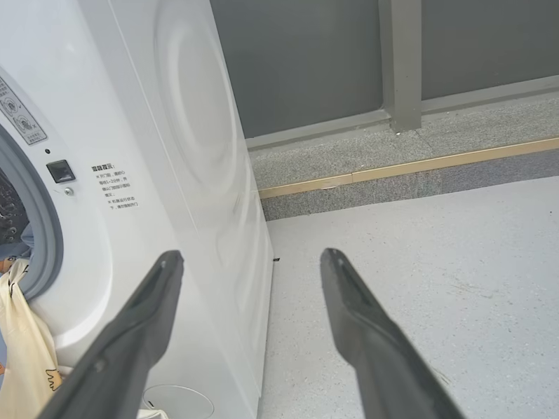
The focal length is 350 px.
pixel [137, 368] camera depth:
73 millimetres
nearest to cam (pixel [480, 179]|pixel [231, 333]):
pixel [231, 333]
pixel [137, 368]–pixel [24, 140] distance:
348 millimetres
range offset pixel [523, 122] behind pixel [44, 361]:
625 millimetres
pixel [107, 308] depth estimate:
407 millimetres
